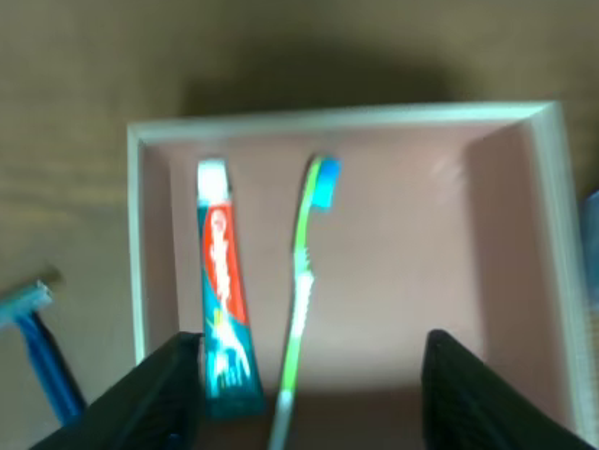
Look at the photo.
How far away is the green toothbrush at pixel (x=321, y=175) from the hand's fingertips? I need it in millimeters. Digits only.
204

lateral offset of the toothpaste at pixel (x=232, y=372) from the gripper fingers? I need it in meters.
left: 0.039

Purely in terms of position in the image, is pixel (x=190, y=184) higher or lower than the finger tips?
higher

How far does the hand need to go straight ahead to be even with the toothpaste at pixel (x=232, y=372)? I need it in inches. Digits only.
5.0

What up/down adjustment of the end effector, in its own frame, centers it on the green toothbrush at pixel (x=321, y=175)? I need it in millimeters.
down: 49

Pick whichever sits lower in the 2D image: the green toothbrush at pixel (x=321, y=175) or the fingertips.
the fingertips

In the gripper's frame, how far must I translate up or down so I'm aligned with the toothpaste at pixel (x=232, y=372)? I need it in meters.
down: 0.142

